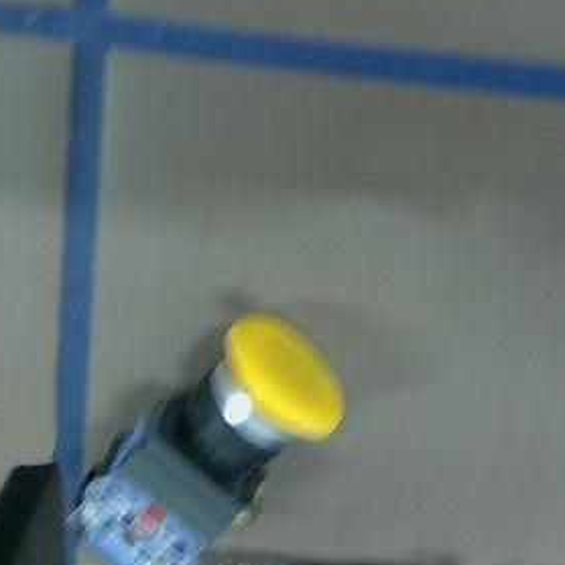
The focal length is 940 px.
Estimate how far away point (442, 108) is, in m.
0.261
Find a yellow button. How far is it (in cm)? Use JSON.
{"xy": [279, 368], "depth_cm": 25.3}
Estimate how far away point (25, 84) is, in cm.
26.9
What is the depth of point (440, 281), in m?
0.269
